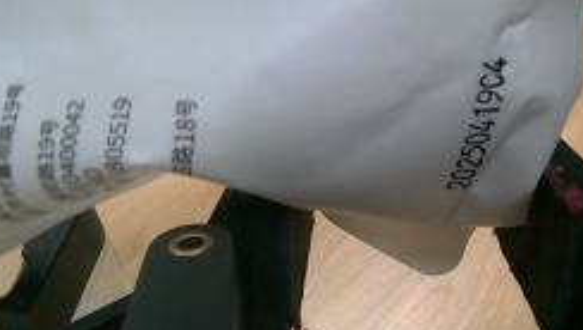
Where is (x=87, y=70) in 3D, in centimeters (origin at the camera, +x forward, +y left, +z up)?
(7.3, 2.7, 1.3)

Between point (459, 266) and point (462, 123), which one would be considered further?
point (459, 266)

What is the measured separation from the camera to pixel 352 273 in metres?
0.208

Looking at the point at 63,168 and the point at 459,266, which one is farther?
the point at 459,266

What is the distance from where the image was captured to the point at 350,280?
8.07 inches

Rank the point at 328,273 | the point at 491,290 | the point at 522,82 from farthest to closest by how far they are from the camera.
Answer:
the point at 328,273 > the point at 491,290 > the point at 522,82

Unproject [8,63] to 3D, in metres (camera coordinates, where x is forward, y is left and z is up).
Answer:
(0.077, 0.039, 0.014)

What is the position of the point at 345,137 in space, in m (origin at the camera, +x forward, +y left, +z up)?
(0.061, -0.007, 0.003)

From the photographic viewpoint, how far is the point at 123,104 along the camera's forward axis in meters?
0.071

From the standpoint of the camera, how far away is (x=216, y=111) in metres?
0.059

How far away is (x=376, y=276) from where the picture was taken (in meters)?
0.204

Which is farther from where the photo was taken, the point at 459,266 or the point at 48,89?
the point at 459,266

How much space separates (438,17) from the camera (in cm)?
5.5

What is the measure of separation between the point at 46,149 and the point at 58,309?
0.146 ft

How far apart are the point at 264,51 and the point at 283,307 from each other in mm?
37

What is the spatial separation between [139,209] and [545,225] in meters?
0.220

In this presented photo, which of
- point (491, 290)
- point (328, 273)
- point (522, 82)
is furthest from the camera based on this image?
point (328, 273)

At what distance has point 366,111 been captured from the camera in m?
0.059

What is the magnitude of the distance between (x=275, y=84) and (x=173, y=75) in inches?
0.69

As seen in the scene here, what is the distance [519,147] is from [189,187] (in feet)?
0.721

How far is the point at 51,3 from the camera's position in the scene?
76mm

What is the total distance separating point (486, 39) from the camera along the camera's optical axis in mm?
56
